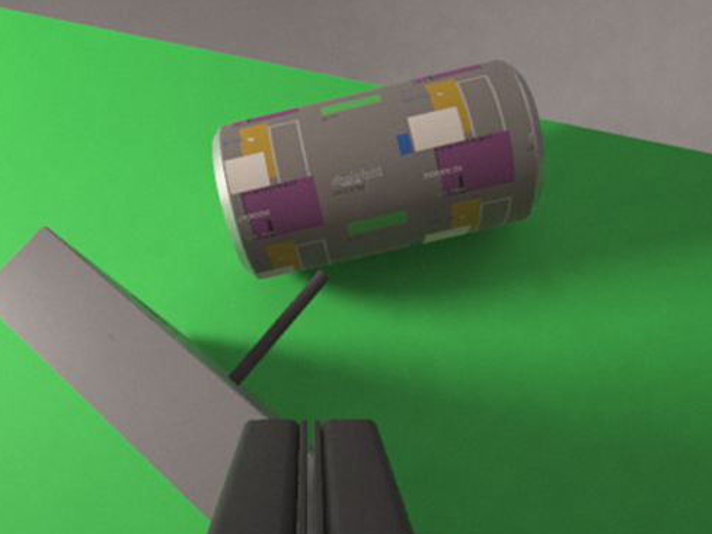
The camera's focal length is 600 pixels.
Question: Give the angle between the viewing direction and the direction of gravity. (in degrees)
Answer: about 21 deg

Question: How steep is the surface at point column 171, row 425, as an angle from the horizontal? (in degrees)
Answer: about 0 deg

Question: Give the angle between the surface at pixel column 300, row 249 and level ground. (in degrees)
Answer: about 72 deg

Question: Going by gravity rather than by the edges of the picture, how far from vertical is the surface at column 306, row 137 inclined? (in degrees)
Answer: about 85 deg

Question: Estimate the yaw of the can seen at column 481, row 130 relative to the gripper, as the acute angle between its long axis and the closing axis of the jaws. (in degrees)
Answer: about 11 deg

